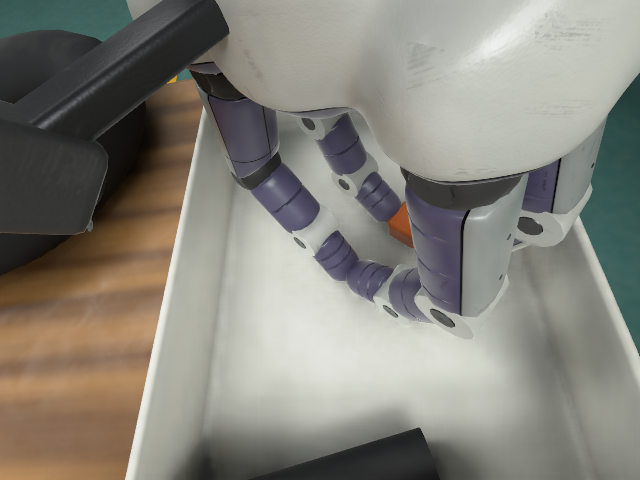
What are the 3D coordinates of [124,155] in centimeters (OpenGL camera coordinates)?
(-19.4, 8.4, -33.3)

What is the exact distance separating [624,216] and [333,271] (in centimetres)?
132.0

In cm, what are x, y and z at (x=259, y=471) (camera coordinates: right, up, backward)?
(-3.8, -14.5, -21.0)

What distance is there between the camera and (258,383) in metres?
0.234

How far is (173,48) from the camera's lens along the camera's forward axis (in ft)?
0.199

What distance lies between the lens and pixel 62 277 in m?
0.317

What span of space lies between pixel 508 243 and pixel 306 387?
17.4cm

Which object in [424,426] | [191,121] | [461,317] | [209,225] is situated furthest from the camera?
[191,121]

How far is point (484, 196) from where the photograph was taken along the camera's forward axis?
2.98 inches

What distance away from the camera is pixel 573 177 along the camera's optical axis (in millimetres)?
123

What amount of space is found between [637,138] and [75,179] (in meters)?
1.701

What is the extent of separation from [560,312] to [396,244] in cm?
11.2

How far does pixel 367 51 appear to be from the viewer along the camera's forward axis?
0.204ft

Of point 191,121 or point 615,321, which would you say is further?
point 191,121

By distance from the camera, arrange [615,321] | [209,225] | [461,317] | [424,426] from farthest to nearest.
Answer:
[209,225] > [424,426] > [615,321] > [461,317]

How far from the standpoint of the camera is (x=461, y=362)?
0.714ft

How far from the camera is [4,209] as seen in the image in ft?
0.167

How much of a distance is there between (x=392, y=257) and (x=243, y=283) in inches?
4.75

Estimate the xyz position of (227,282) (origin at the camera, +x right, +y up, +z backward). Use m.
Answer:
(-0.075, -0.035, -0.273)

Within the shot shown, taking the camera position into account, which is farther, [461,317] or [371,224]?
[371,224]

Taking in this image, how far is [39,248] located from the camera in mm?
304

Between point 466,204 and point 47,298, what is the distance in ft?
1.222
